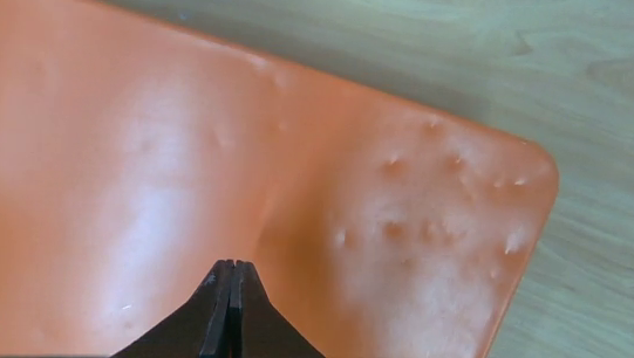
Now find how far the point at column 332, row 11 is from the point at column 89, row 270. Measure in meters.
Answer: About 0.148 meters.
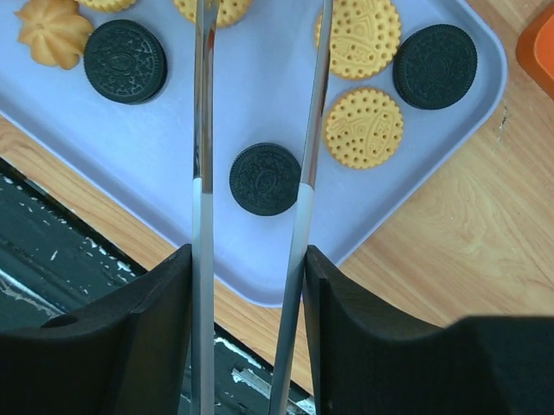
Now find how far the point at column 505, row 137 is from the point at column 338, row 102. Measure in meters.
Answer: About 0.111 meters.
